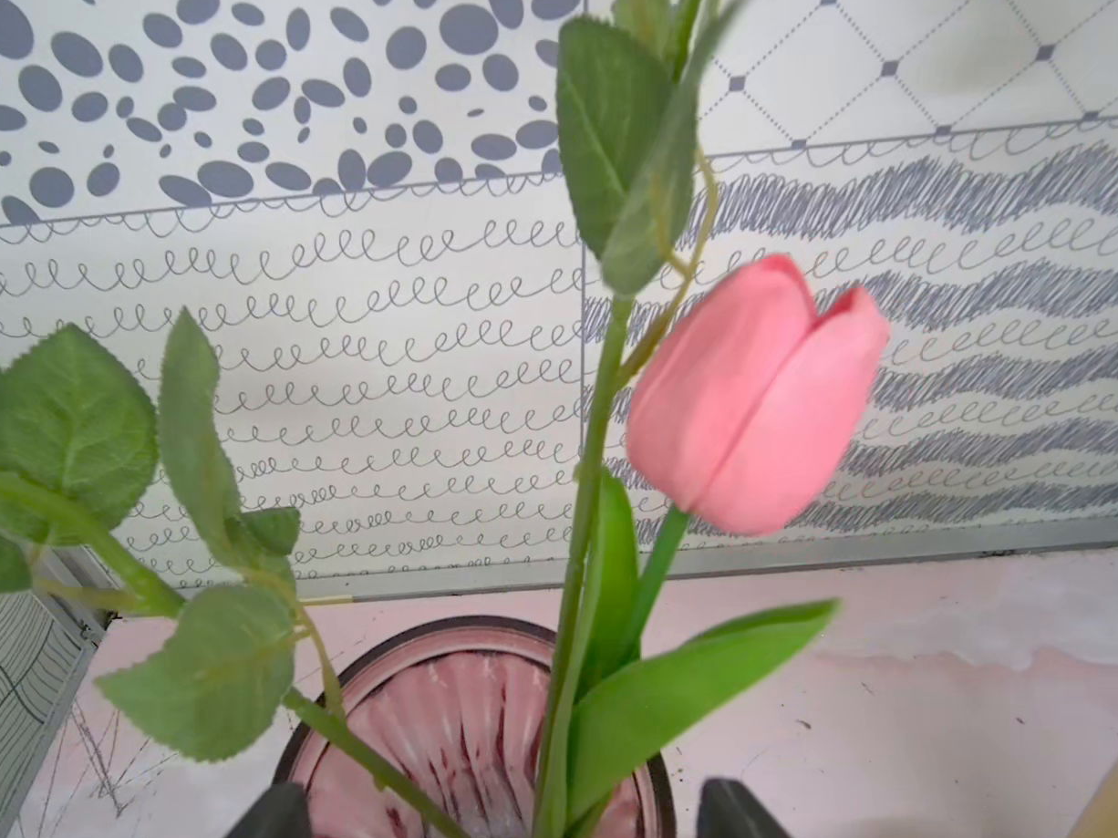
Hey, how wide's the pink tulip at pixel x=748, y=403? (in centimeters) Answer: Around 3.3 centimeters, I'd say.
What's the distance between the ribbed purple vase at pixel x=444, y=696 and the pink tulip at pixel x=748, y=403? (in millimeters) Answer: It's about 127 millimeters.
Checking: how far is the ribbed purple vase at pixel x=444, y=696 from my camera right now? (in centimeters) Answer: Roughly 18.3 centimeters from the viewpoint.
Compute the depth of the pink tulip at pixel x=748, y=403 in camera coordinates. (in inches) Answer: Around 3.7 inches.
